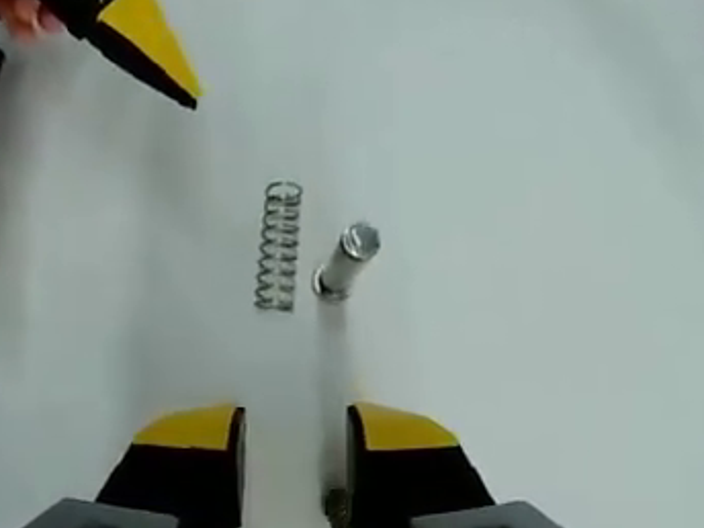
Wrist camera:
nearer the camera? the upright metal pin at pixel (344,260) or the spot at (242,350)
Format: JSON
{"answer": "upright metal pin at pixel (344,260)"}
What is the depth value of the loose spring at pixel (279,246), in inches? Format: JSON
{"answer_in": 7.0}
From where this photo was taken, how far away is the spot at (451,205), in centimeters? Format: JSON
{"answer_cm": 20.1}
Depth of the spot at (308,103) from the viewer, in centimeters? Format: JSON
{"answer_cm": 20.3}
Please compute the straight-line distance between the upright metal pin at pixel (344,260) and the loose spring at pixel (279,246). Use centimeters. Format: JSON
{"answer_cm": 5.7}
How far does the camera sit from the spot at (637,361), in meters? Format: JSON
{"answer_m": 0.199}
